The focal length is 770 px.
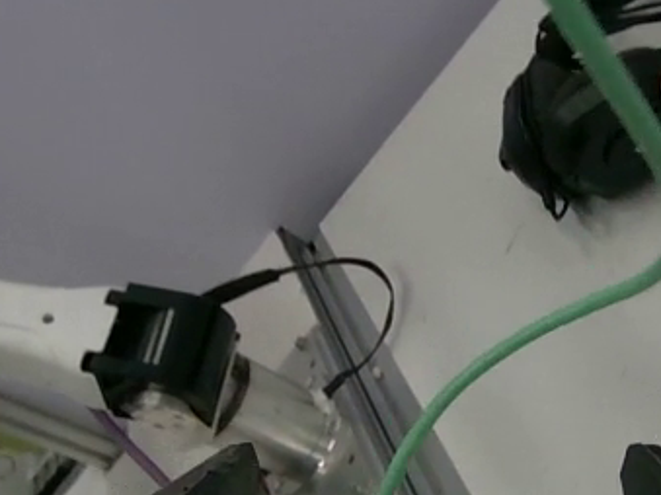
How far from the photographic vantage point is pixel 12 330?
479mm

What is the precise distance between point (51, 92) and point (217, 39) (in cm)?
14.7

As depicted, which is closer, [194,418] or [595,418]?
[595,418]

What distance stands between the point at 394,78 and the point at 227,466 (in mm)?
666

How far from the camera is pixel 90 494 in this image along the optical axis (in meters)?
0.833

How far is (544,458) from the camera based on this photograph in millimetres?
386

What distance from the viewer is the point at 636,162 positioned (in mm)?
408

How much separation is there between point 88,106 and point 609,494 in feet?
1.839

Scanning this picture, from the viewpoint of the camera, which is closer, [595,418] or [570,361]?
[595,418]

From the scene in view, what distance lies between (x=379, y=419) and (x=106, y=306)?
0.188m

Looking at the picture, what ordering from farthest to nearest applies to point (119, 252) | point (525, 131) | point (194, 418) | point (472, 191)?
point (119, 252) > point (472, 191) > point (194, 418) > point (525, 131)

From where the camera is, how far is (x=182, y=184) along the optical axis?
0.766 meters

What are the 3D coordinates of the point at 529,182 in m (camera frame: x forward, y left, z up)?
(0.451, -0.118, 0.039)

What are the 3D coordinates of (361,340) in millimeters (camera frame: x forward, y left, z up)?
(589, -24, -71)

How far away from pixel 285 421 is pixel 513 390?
164 millimetres

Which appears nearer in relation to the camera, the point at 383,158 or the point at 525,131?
the point at 525,131

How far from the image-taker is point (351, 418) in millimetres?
528

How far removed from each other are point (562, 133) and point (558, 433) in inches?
6.41

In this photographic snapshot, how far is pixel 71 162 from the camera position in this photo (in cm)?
73.8

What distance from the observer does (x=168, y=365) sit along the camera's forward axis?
1.521 ft

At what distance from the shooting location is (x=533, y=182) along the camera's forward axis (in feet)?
1.466

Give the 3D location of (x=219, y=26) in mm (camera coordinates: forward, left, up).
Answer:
(715, 93, 191)

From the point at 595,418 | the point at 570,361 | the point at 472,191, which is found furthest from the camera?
the point at 472,191
